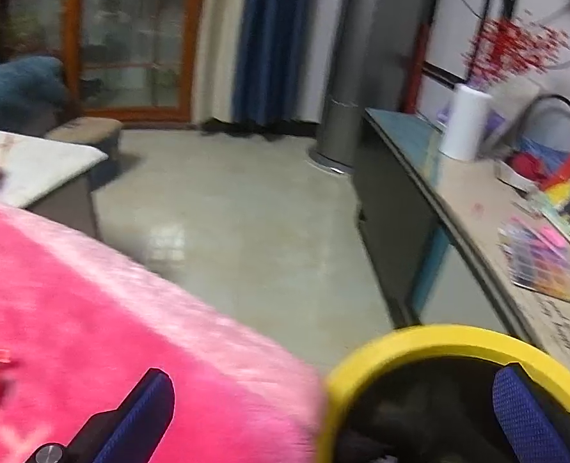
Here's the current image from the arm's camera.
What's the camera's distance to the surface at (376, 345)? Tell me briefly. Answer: Roughly 0.30 m from the viewpoint.
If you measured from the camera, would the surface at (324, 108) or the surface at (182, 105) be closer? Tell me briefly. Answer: The nearer one is the surface at (324, 108).
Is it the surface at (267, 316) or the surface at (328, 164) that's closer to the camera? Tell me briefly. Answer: The surface at (267, 316) is closer.
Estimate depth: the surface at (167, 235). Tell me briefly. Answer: The depth is 1.30 m.
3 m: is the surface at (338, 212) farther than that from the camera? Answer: No
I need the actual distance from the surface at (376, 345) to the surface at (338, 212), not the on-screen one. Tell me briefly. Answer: Somewhere around 1.25 m.
